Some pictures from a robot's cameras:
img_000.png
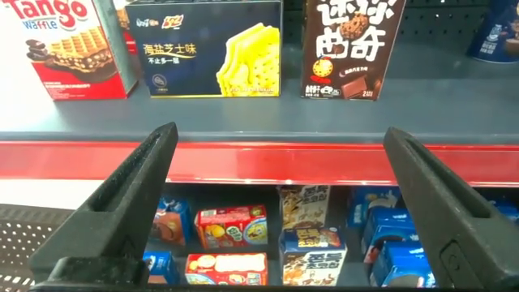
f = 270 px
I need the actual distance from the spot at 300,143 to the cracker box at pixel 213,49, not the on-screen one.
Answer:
around 14.2 cm
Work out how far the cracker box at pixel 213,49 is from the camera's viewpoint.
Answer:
around 29.3 cm
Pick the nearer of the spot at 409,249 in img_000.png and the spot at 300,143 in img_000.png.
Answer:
the spot at 300,143 in img_000.png
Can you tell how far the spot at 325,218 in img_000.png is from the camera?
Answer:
around 68.4 cm
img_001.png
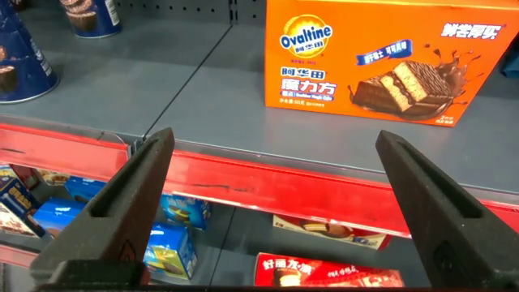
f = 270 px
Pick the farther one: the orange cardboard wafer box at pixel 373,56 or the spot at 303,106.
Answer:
the spot at 303,106
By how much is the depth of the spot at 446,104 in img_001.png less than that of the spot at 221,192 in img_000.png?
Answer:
43.9 cm
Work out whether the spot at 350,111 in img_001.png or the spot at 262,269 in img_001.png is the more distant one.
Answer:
the spot at 262,269 in img_001.png
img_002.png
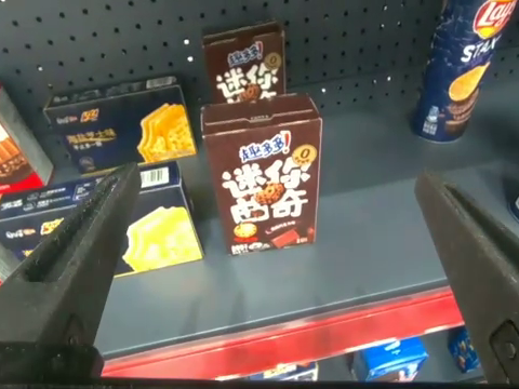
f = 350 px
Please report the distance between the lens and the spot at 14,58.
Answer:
around 39.7 cm
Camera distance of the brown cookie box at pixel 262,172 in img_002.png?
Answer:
around 29.3 cm
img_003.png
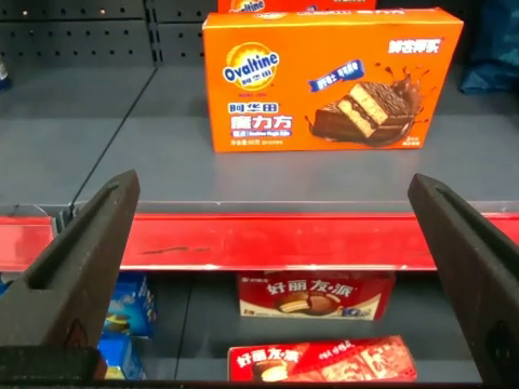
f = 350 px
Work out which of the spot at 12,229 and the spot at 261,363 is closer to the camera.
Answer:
the spot at 12,229
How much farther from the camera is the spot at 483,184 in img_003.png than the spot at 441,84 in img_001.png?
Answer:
4.3 cm
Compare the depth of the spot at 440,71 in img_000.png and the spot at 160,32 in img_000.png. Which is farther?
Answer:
the spot at 440,71 in img_000.png
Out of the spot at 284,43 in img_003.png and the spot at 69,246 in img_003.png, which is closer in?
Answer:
the spot at 69,246 in img_003.png
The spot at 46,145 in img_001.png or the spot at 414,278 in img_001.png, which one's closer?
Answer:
the spot at 46,145 in img_001.png
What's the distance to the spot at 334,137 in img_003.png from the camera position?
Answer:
around 30.6 cm
